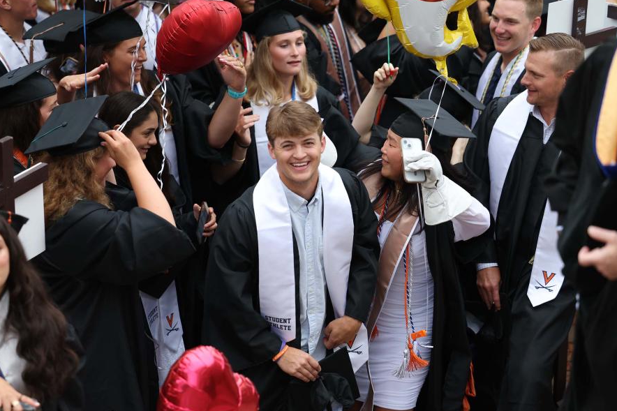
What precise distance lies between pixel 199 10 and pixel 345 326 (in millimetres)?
1651

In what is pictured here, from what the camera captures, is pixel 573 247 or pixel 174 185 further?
pixel 174 185

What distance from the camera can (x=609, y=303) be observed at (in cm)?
581

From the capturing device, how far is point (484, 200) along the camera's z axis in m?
9.71

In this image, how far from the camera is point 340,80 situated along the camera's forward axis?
1353 cm

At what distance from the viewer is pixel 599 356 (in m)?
5.91

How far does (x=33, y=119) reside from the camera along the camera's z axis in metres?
8.09

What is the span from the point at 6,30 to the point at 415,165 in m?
3.43

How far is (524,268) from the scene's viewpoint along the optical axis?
9.37 meters

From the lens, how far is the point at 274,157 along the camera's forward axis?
8470mm

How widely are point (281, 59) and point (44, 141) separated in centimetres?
330

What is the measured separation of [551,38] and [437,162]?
121cm

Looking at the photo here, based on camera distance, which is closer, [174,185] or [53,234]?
[53,234]

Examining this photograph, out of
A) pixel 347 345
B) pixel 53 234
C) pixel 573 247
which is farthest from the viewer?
pixel 347 345

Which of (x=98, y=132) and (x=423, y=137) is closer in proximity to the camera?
(x=98, y=132)

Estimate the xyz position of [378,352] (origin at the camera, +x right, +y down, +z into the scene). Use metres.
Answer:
(0.36, 0.76, 9.28)

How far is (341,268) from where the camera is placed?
8.49 metres

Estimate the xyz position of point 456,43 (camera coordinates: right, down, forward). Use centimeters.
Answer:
(85, -93, 1034)

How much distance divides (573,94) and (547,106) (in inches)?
132

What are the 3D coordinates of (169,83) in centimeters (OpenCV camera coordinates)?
(-77, -68, 994)

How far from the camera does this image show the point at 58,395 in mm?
6368

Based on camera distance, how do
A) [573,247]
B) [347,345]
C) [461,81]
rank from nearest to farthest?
[573,247] → [347,345] → [461,81]

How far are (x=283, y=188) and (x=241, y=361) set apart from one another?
831 millimetres
